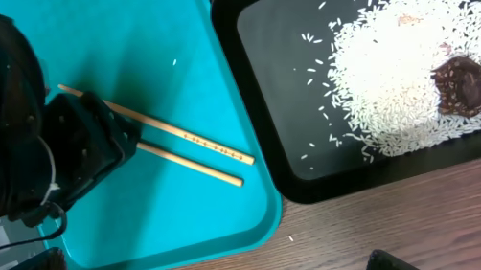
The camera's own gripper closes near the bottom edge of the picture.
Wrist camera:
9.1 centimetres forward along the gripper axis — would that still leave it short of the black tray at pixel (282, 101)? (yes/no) yes
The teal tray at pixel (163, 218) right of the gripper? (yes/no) no
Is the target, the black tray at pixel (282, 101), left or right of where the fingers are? In the photo, the black tray at pixel (282, 101) is found to the right of the gripper.
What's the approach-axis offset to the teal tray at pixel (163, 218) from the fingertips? The remaining forward travel before the fingers are even with the teal tray at pixel (163, 218) is 20.6 centimetres.
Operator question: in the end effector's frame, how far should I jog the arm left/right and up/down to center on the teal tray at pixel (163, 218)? To line the gripper up with the teal tray at pixel (163, 218) in its own frame, it should move 5.7 centimetres to the left and 13.6 centimetres down.
